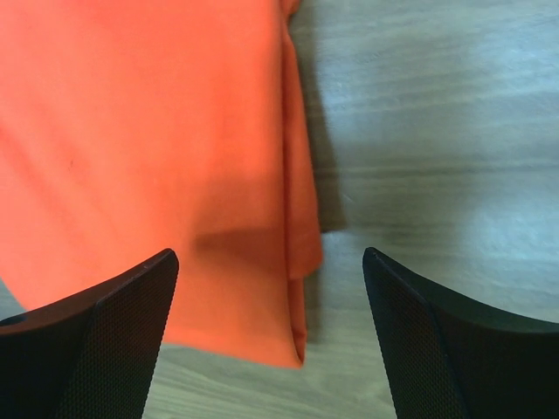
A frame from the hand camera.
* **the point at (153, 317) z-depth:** 122 mm
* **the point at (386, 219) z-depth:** 156 mm
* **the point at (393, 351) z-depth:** 111 mm
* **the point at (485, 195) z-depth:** 138 mm
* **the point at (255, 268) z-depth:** 157 mm
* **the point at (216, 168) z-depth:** 150 mm
